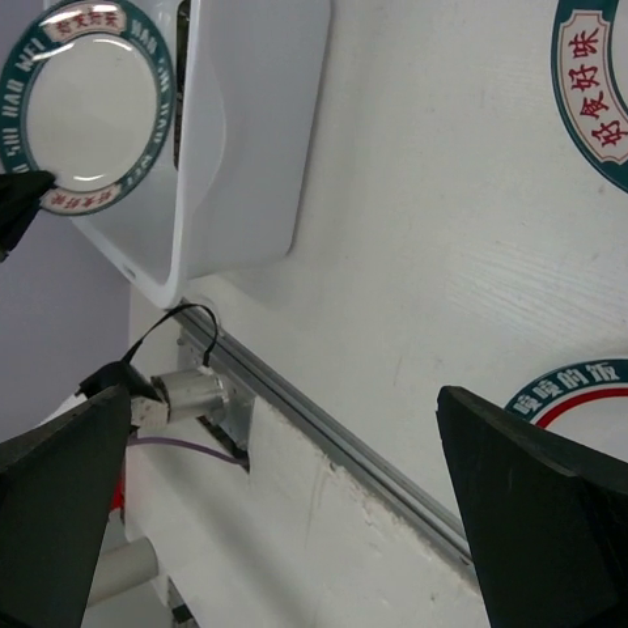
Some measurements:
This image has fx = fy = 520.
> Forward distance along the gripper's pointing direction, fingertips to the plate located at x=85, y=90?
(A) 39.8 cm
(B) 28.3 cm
A
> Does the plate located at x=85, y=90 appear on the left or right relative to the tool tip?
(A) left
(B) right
A
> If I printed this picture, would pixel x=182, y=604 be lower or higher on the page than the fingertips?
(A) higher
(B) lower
B
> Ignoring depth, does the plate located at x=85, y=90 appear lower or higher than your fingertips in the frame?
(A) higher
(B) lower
A
